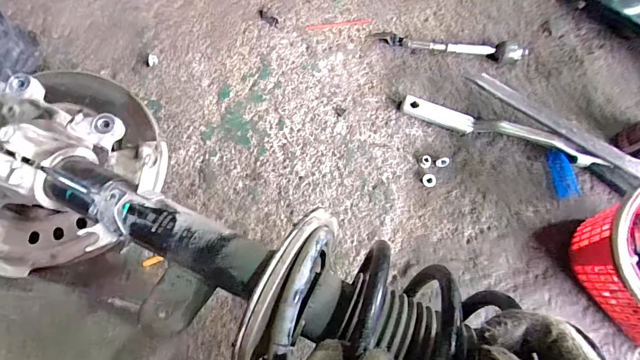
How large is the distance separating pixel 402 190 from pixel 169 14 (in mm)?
525

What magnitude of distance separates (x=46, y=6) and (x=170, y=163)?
0.400 meters

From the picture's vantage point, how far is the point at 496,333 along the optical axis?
202 mm

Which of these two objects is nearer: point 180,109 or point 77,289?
point 77,289

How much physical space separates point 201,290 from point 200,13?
0.530m

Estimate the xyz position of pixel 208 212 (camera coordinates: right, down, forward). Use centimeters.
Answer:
(-17.5, 5.1, 52.2)

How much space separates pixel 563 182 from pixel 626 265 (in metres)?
0.179

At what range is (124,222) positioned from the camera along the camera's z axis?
0.954 ft

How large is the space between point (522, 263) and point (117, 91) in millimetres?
667

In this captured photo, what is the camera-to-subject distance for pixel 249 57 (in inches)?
23.07

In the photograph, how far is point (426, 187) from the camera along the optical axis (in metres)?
0.530

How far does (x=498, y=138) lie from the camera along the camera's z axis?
55.1 cm

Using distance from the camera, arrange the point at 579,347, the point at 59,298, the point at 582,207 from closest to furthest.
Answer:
1. the point at 579,347
2. the point at 59,298
3. the point at 582,207

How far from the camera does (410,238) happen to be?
1.687 feet

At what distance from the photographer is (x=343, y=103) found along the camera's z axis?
56.3 cm

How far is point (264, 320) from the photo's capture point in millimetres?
245

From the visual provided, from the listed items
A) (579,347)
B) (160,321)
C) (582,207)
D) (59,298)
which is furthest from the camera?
(582,207)

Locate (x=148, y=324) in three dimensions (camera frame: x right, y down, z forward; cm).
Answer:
(-13.5, 11.4, 26.3)

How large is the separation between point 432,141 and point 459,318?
0.373 m

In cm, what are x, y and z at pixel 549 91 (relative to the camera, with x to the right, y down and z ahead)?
(39.8, -15.3, 57.5)

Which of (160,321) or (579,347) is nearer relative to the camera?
(579,347)

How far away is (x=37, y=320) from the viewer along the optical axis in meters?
0.472

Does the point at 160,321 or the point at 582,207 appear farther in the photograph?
the point at 582,207
